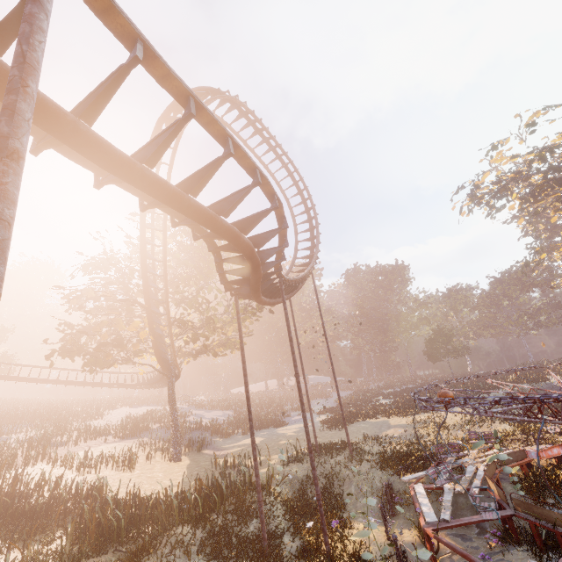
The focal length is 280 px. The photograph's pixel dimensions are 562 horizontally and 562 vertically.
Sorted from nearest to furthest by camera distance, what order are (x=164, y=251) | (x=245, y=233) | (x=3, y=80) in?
(x=3, y=80) → (x=245, y=233) → (x=164, y=251)

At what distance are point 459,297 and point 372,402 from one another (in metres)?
43.9

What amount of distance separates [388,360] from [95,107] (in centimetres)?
7595

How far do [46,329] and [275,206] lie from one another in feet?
315

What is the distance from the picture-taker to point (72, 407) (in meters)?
43.6

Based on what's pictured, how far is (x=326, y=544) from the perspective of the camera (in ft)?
30.2

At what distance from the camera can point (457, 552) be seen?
23.0 ft

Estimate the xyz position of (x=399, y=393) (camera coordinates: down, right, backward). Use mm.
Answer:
(16891, 17679, -42062)

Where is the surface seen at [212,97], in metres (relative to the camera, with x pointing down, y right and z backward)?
(-10.55, -3.92, -16.19)

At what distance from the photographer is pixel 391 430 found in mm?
22219

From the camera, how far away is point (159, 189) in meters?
4.34

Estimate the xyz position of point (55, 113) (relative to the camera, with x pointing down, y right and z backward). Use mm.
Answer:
(-1880, -2531, -3158)

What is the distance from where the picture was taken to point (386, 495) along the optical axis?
11.1 metres

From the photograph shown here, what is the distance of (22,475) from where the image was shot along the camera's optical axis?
16.0 metres

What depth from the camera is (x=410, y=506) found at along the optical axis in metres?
11.5

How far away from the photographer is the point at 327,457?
655 inches

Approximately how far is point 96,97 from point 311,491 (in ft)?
54.7

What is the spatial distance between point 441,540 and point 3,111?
38.1ft

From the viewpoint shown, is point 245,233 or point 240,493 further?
point 240,493

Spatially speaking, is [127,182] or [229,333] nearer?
[127,182]

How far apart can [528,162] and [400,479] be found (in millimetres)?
31997

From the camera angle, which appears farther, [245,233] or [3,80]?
[245,233]

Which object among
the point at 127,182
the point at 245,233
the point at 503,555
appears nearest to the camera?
the point at 127,182
